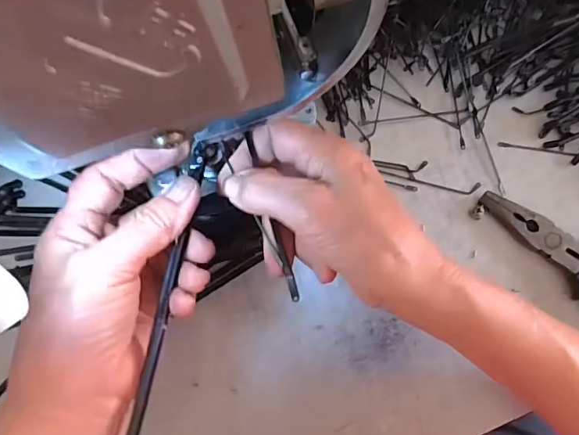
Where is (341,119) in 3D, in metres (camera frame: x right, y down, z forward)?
(0.038, -0.068, 0.319)

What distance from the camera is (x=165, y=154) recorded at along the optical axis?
0.855ft

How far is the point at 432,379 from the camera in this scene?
0.282m

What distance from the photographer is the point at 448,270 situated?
0.205 metres

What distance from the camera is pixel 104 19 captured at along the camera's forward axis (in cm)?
10.6

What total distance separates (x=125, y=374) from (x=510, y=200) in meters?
0.255

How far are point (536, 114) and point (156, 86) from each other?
10.88 inches

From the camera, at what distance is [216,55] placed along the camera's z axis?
0.430 feet

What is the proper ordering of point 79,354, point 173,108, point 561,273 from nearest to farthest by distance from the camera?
point 173,108, point 79,354, point 561,273

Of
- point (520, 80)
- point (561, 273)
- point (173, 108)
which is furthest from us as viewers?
point (520, 80)

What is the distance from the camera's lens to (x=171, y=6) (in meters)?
0.109

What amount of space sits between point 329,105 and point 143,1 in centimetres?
22.8

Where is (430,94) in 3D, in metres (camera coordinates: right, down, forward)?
(0.103, -0.089, 0.320)

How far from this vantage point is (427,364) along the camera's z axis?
284 mm

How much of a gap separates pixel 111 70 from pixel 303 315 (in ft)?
0.683

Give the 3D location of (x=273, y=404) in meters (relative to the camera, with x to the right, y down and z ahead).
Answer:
(-0.009, 0.118, 0.286)

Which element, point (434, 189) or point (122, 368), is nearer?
point (122, 368)

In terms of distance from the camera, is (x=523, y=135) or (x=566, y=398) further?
(x=523, y=135)

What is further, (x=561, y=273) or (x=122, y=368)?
(x=561, y=273)

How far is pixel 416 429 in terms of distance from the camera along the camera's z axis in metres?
0.275

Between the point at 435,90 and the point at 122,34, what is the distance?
0.257 metres

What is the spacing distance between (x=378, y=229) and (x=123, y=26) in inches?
5.08

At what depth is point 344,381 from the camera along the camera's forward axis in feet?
0.935
